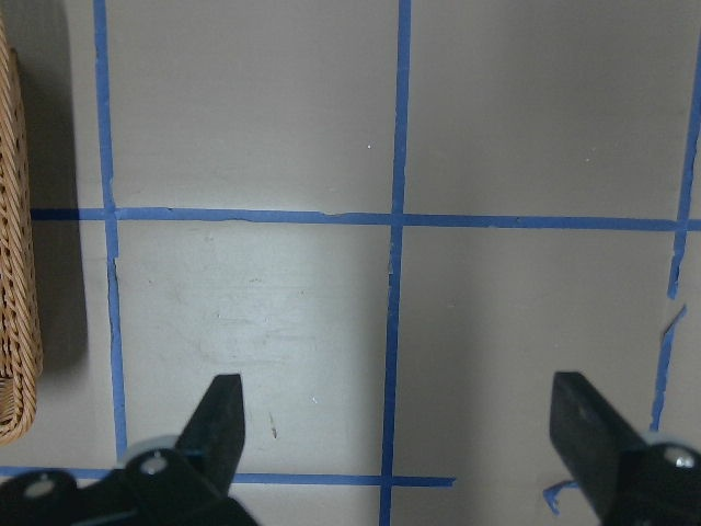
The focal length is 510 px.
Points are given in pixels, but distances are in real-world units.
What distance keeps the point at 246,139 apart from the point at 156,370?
0.699 feet

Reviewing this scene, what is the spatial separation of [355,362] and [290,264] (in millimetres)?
101

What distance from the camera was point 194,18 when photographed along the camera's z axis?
15.61 inches

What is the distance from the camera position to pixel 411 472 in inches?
18.13

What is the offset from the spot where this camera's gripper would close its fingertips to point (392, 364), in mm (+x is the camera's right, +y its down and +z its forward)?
(17, 51, 285)

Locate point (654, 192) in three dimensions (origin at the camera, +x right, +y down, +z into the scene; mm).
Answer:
(242, -57, 420)

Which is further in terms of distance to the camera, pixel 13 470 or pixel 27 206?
pixel 13 470

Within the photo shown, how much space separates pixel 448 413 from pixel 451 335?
0.234 feet

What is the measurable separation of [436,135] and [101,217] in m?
0.28

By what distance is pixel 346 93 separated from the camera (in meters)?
0.41

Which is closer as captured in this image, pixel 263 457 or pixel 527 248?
pixel 527 248

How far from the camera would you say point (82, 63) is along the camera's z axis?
0.40 metres

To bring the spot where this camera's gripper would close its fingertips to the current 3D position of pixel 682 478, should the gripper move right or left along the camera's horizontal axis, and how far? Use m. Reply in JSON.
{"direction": "right", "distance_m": 0.047}

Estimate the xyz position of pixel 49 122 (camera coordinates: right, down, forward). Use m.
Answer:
(-0.248, -0.111, 0.408)

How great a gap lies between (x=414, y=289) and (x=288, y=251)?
4.35 inches

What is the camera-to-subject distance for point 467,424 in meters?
0.45

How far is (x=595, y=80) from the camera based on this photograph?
1.330ft

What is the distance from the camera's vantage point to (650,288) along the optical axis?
1.423 feet

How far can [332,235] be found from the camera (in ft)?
1.40

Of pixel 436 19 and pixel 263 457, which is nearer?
pixel 436 19

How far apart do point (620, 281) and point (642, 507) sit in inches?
15.58

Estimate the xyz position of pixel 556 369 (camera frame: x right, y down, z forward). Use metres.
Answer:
(0.172, 0.094, 0.445)

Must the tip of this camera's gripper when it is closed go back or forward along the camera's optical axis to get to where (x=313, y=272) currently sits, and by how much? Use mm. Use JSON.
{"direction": "forward", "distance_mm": 271}

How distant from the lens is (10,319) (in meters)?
0.37

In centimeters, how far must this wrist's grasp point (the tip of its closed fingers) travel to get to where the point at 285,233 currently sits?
28.2
